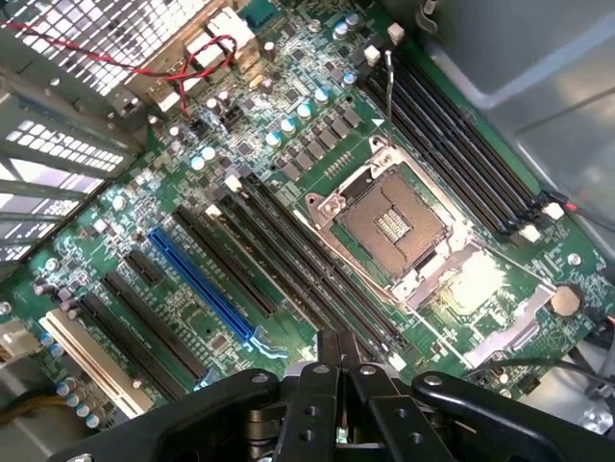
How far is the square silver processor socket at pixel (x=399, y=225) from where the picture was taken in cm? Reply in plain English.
The square silver processor socket at pixel (x=399, y=225) sits about 24.6 centimetres away.
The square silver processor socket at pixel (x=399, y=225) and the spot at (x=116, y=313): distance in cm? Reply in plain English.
I get 19.2 centimetres.
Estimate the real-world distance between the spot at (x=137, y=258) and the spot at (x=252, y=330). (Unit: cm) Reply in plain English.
Around 8.4 centimetres.
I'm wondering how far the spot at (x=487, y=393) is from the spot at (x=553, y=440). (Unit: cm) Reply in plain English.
That's roughly 2.0 centimetres.
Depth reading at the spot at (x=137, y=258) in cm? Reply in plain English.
23.4 centimetres from the camera.
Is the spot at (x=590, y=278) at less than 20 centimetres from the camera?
No.
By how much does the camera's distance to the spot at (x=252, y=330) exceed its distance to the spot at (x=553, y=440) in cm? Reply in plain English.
That's about 16.1 centimetres.
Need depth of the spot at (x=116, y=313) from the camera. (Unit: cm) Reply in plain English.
Roughly 24.4 centimetres.
